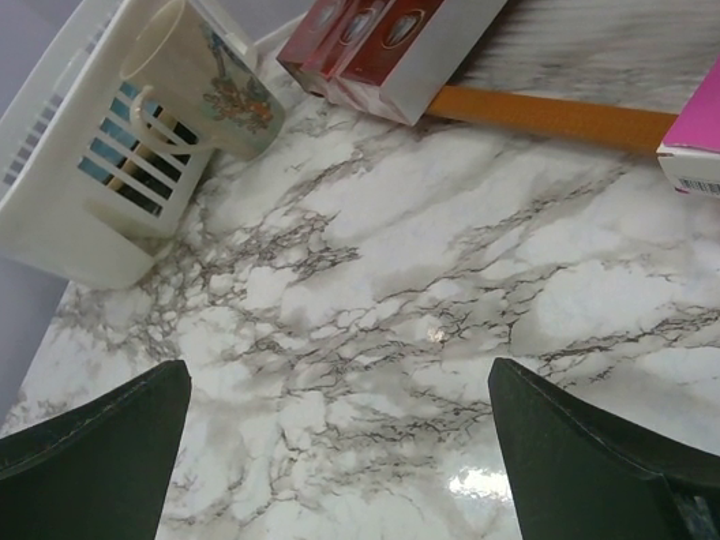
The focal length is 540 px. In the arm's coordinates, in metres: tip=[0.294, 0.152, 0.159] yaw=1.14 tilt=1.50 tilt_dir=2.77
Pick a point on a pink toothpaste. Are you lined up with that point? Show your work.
Pink toothpaste: pixel (713, 153)
Spot straight below the gripper: (538, 490)
Offset right in the picture ≈ 0.113 m
Offset up in the picture ≈ 0.092 m
Picture right, in the arm's axes = (cos(yaw), sin(yaw)) = (cos(1.14), sin(1.14)) = (0.418, 0.909)
Picture up, in the arm's axes = (-sin(yaw), cos(yaw)) = (-0.909, 0.418)
Move = offset right * picture right + offset up * picture up = 0.113 * (0.418, 0.909) + 0.092 * (-0.909, 0.418) = (-0.036, 0.141) m
Goal = tip + move = (0.294, 0.152) + (-0.036, 0.141) = (0.258, 0.293) m
Distance to move = sqrt((-0.036)^2 + 0.141^2) = 0.146 m
Lined up (within 0.02 m)? 0.146 >= 0.02, so no
